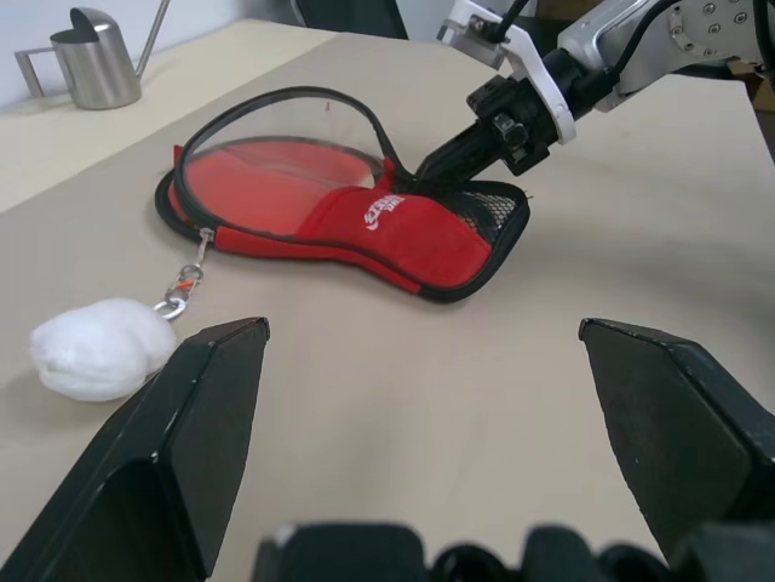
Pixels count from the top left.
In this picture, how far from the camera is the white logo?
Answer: Approx. 0.331 m
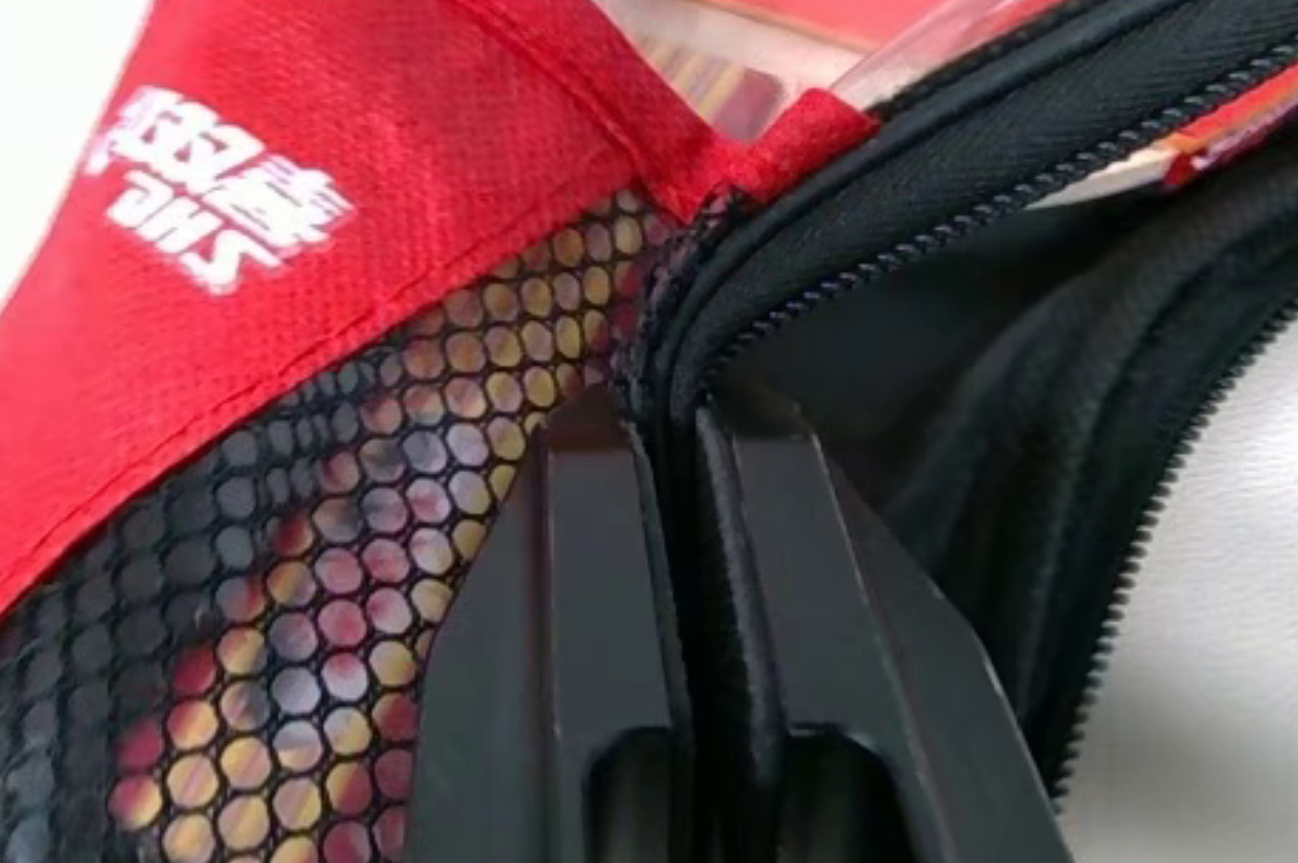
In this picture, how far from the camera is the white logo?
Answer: Approx. 0.105 m
